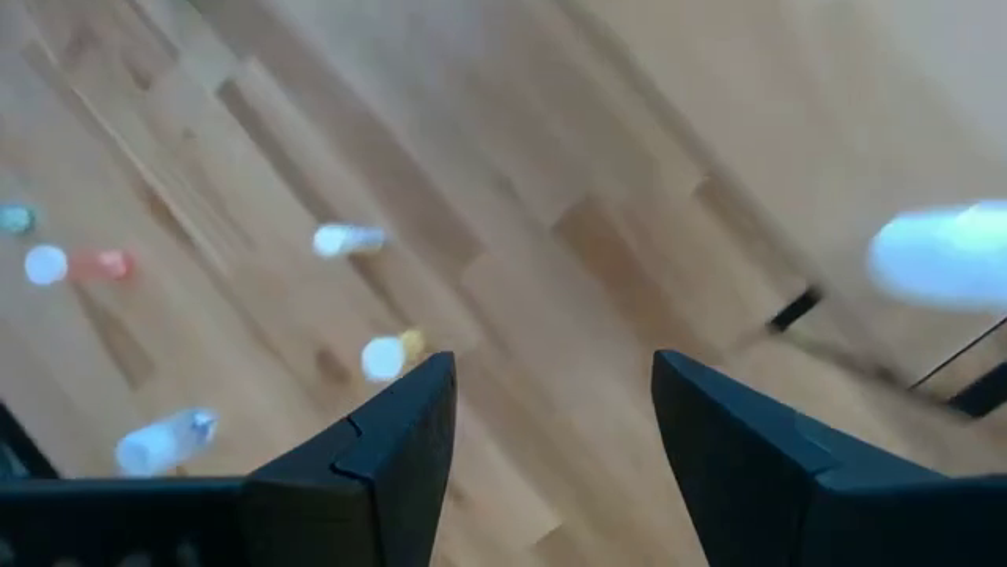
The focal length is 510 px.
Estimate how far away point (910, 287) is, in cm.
19.0
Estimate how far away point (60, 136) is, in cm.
40.6
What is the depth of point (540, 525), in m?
0.381
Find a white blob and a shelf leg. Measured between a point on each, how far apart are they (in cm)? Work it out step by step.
White blob: pixel (941, 257), depth ≈ 16.5 cm
Shelf leg: pixel (798, 307), depth ≈ 35.3 cm
Gap across the image ≈ 6.3 cm
Depth gap = 35.3 − 16.5 = 18.8 cm
Straight-line distance = √(gap across the image² + depth gap²) = √(6.3² + 18.8²) = 19.8 cm
